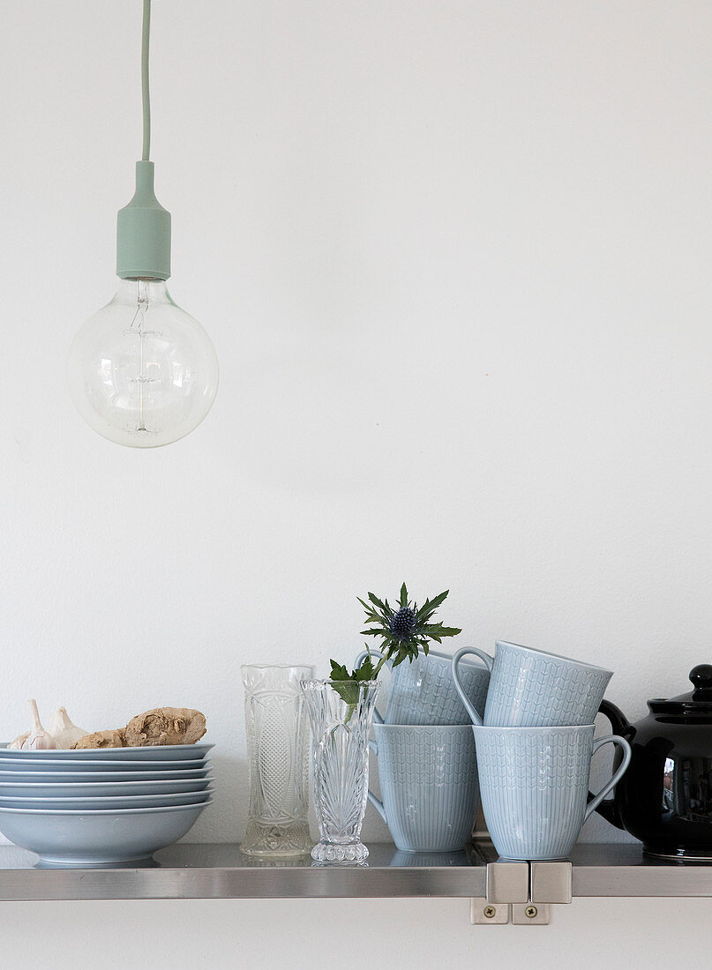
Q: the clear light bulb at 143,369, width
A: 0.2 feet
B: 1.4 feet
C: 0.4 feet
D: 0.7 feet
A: C
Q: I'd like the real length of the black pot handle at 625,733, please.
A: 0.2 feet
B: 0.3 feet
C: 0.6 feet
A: B
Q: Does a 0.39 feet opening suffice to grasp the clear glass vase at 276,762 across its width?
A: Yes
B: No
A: A
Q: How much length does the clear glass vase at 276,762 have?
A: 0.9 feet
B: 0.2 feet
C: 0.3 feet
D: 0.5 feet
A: D
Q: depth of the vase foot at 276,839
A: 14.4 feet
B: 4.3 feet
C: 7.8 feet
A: B
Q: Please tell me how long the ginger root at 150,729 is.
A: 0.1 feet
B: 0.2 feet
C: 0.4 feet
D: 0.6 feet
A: C
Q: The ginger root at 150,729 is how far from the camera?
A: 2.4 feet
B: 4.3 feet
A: B
